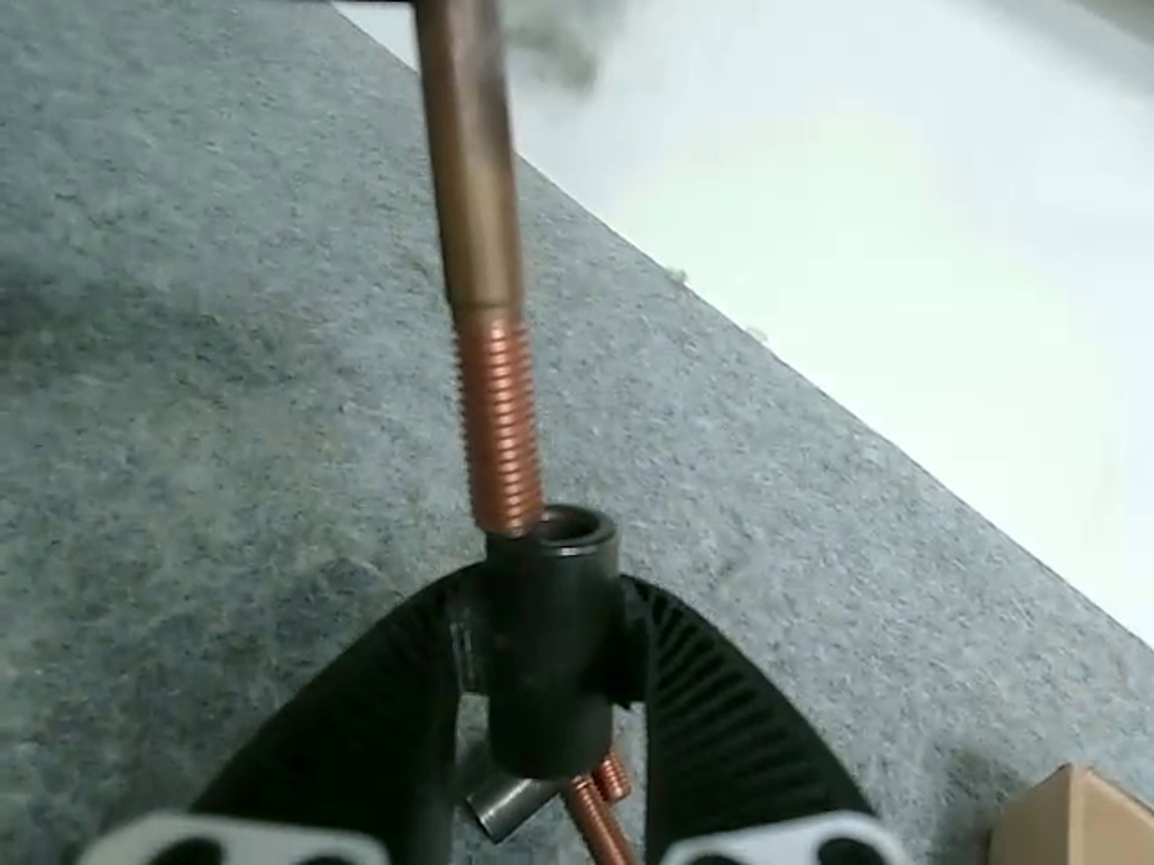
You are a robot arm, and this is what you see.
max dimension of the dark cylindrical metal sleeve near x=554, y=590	37 mm.
